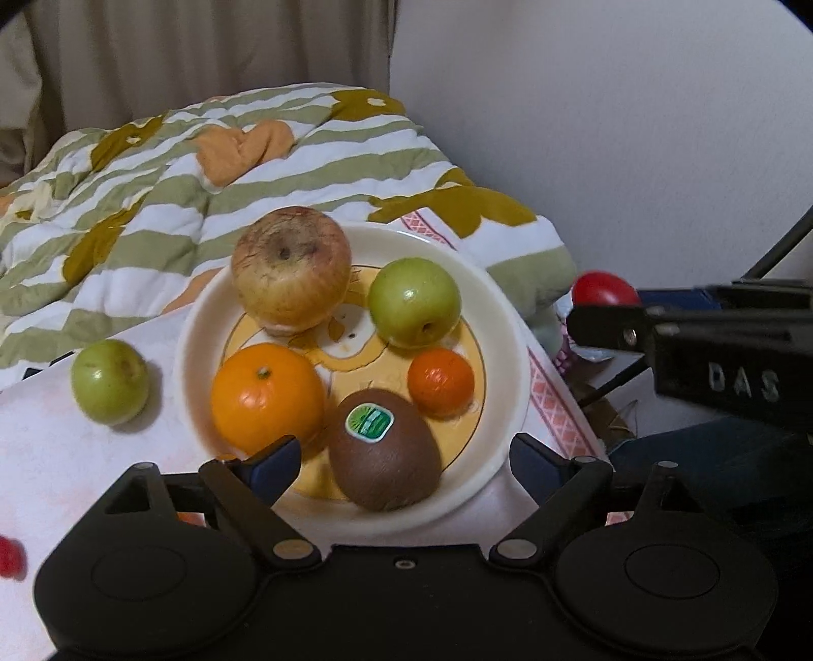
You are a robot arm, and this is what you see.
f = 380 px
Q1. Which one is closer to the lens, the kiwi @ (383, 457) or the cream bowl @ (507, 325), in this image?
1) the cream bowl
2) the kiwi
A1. 2)

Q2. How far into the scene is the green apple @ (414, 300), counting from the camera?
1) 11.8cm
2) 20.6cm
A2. 2)

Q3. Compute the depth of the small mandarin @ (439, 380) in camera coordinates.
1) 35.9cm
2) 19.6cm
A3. 2)

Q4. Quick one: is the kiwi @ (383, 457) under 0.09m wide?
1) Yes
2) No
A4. 1)

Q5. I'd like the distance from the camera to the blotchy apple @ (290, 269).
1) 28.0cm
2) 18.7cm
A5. 2)

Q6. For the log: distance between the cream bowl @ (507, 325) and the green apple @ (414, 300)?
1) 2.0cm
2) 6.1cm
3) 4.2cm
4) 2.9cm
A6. 2)

